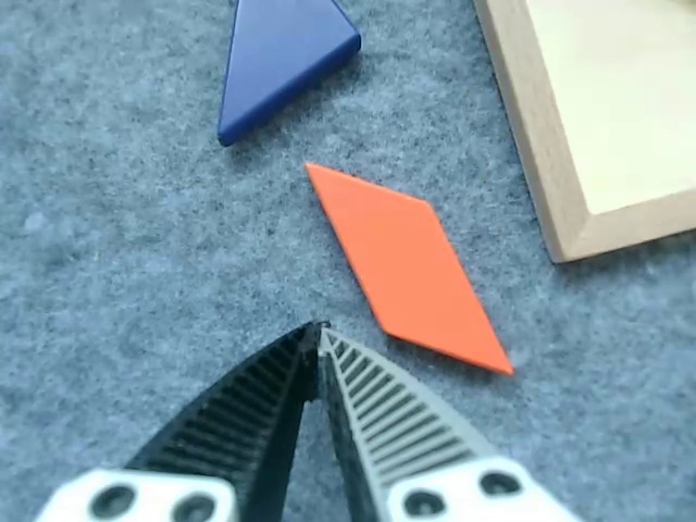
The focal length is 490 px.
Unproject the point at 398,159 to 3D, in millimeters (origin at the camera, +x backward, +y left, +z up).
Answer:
(-133, -14, 28)

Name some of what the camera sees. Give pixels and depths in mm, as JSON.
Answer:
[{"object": "dark blue triangle", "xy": [280, 54], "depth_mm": 127}, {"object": "orange parallelogram", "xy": [408, 266], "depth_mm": 123}]

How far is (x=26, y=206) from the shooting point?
0.447ft

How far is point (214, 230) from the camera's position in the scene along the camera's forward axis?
5.29 inches

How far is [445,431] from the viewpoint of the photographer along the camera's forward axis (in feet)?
0.283

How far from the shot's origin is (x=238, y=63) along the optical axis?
128 millimetres

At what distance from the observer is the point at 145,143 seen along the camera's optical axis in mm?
136

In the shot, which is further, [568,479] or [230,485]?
[568,479]

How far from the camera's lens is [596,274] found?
0.426 feet

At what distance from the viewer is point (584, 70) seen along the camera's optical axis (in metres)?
0.130

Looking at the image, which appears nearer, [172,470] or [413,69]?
[172,470]

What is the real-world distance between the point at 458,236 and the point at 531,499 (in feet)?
0.242

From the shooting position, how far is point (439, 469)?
0.077 metres

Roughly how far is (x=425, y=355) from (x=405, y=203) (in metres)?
0.040

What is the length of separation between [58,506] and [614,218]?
0.418 ft

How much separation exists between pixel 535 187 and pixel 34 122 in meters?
0.138

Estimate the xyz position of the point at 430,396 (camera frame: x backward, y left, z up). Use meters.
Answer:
(-0.096, -0.016, -0.026)
